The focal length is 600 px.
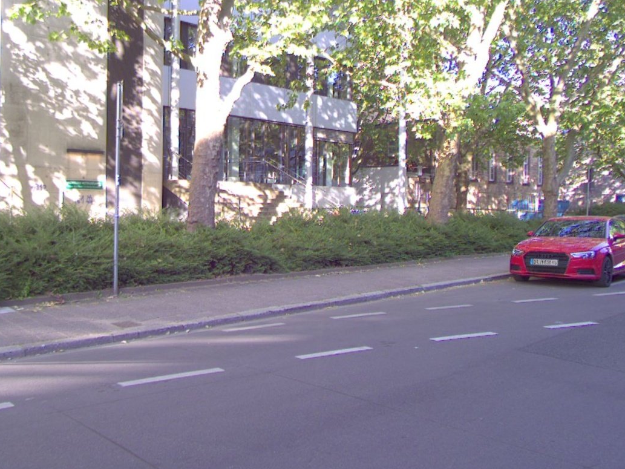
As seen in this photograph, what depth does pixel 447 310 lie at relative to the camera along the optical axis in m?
9.57

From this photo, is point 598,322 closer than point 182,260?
Yes

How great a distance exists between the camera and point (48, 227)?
8.51 meters

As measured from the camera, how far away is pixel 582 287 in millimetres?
12994

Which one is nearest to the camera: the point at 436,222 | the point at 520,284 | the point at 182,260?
the point at 182,260

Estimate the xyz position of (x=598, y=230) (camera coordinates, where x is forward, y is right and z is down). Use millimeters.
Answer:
(14347, 6026, -105)

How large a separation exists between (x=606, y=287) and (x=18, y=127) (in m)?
14.3

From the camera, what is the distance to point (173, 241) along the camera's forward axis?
10614 mm

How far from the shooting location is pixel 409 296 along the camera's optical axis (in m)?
11.0

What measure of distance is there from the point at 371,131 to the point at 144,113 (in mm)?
29332

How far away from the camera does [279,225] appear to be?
13823 millimetres

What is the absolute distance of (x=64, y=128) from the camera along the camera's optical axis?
1646 centimetres

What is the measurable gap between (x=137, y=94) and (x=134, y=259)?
1035 centimetres

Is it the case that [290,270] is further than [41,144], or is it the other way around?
[41,144]

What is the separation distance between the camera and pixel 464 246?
17775 mm

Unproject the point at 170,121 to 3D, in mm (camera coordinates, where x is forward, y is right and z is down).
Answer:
(20724, -5005, -3842)

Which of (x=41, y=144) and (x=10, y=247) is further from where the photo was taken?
(x=41, y=144)

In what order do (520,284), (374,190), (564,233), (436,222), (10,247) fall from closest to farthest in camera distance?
(10,247)
(520,284)
(564,233)
(436,222)
(374,190)

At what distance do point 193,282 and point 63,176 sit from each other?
8.46 metres

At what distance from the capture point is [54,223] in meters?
9.49

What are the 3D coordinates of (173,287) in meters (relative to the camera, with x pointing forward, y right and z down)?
(9.85, -2.32, 0.86)

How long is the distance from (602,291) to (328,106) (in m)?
23.1

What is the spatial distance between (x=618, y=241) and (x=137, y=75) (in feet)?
44.4
